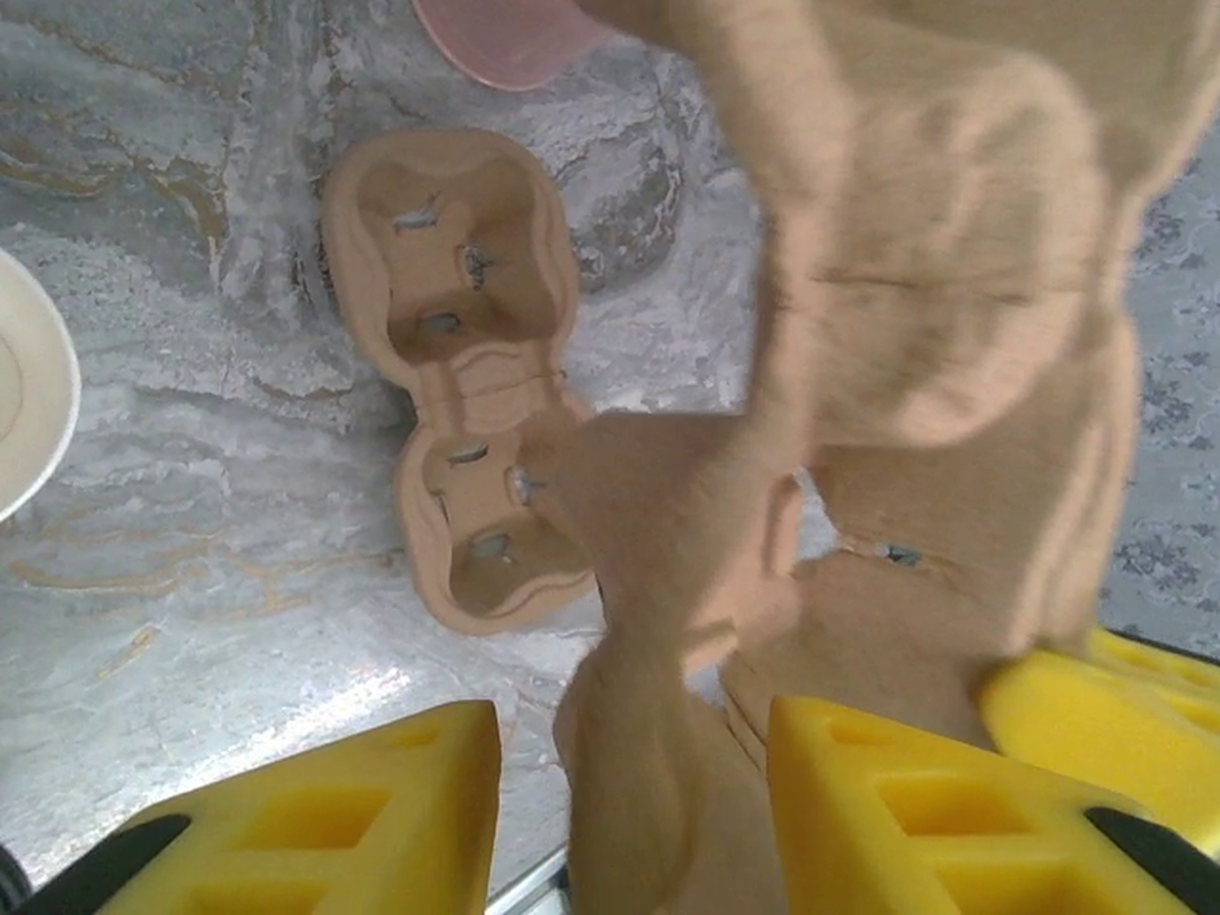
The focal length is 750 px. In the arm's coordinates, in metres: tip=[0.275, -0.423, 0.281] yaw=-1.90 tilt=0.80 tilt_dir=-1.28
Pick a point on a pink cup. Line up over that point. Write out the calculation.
Pink cup: at (515, 46)
Where the gripper would land: (208, 539)
Error right in the picture ≈ 0.114 m
Error up in the picture ≈ 0.212 m
Picture right, in the arm's axes = (cos(yaw), sin(yaw)) = (cos(-1.90), sin(-1.90)) = (-0.323, -0.946)
Picture up, in the arm's axes = (-sin(yaw), cos(yaw)) = (0.946, -0.323)
Move = error right × picture right + error up × picture up = 0.114 × (-0.323, -0.946) + 0.212 × (0.946, -0.323) = (0.164, -0.176) m
New position = tip + move = (0.275, -0.423) + (0.164, -0.176) = (0.439, -0.599) m
Length of the move = √(0.164² + (-0.176)²) = 0.241 m
Lined up before the move (within 0.02 m)? 0.241 ≥ 0.02, so no
